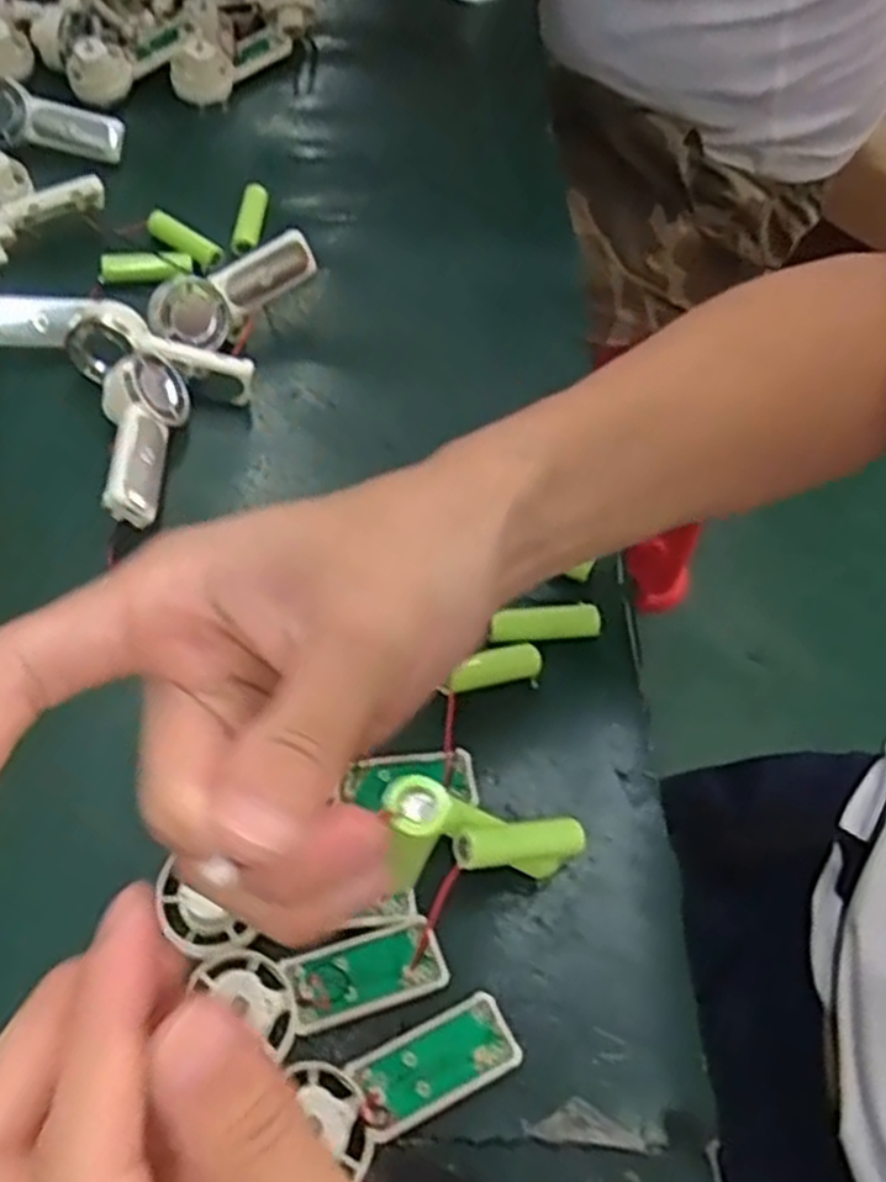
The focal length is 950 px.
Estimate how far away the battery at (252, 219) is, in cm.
56.2
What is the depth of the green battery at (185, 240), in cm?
54.6
